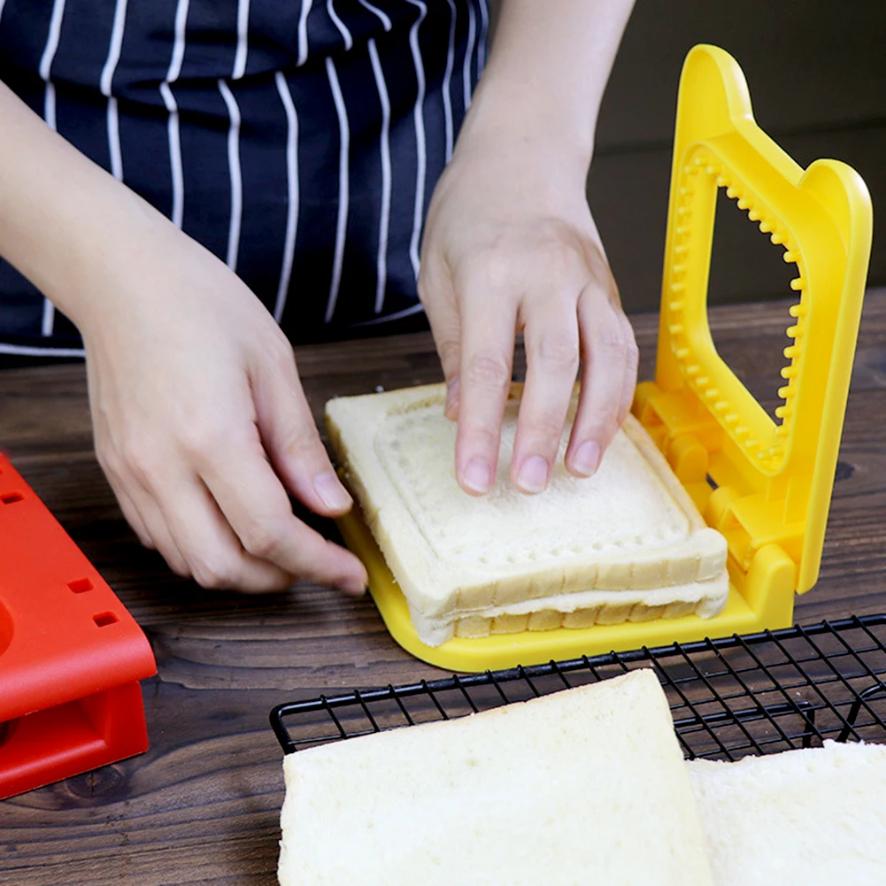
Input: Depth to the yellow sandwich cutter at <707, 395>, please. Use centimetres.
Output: Around 63.1 centimeters
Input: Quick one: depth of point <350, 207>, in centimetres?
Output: Around 75.7 centimeters
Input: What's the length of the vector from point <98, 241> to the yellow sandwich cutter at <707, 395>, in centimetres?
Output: Around 21.1 centimeters
